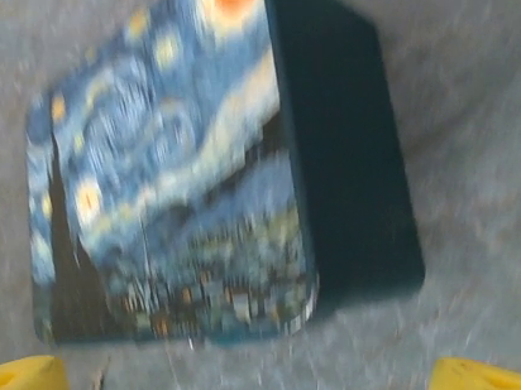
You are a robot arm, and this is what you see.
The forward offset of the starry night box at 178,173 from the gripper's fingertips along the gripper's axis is 90 millimetres.
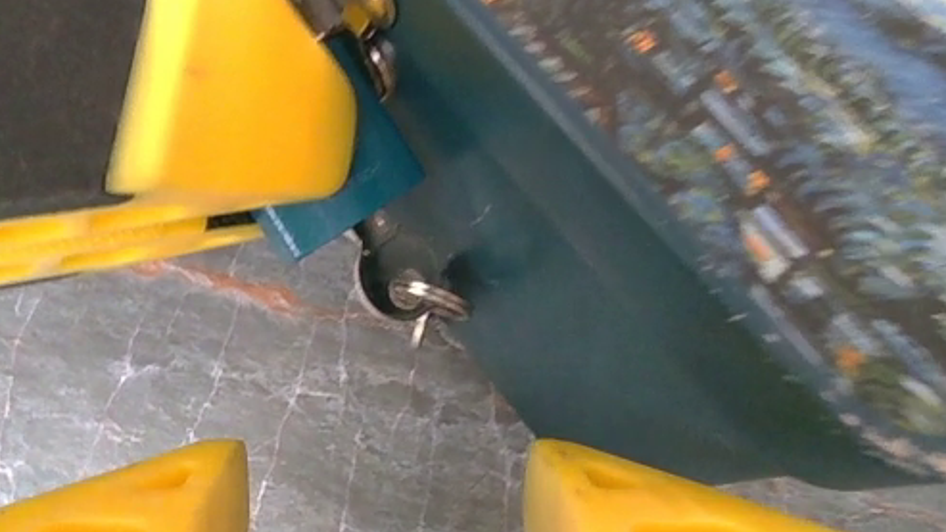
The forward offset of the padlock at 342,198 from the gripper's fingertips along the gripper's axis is 23 millimetres.
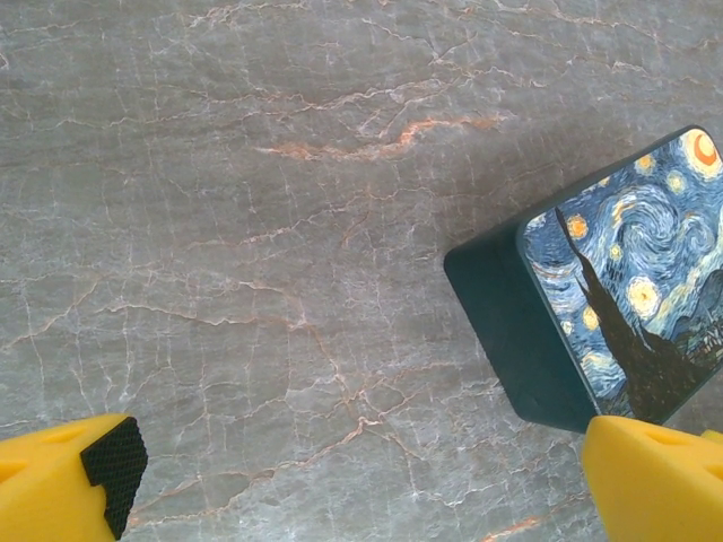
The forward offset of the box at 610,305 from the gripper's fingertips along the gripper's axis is 130 millimetres.
